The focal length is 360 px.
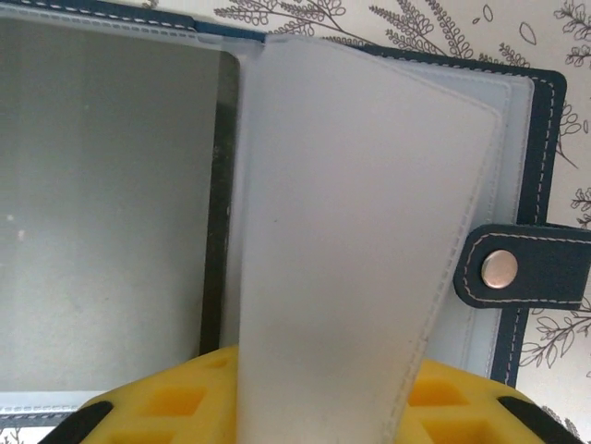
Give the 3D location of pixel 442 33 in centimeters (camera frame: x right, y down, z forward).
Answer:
(4.0, -5.2, 9.9)

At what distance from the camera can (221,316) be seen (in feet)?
0.328

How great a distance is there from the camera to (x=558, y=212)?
108 millimetres

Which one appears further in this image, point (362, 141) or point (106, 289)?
point (106, 289)

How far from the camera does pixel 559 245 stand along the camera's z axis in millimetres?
90

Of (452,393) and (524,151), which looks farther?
(524,151)

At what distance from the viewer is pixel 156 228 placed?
0.316ft

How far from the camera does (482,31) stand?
10.0 cm

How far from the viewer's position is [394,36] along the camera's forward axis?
9.8cm

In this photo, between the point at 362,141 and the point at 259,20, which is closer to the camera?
the point at 362,141

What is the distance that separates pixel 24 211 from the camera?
0.093 meters

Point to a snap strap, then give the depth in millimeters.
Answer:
(521, 268), 89 millimeters

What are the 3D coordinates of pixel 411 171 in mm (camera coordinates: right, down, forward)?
(19, -8, 61)

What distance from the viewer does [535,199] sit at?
0.101 meters

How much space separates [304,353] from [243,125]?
60 millimetres

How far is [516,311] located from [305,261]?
8.2 cm
